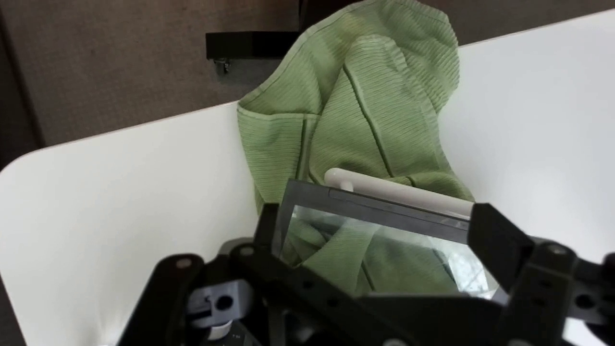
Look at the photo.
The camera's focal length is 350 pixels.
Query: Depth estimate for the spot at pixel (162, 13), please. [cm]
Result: 109.4cm
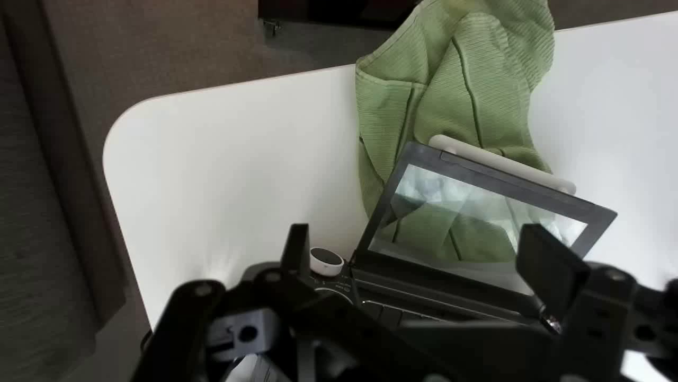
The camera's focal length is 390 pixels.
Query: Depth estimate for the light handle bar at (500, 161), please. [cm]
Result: 45.9cm
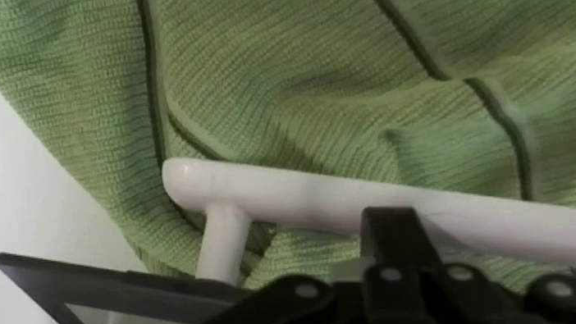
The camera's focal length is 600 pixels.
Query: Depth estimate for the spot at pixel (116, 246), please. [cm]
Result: 30.7cm
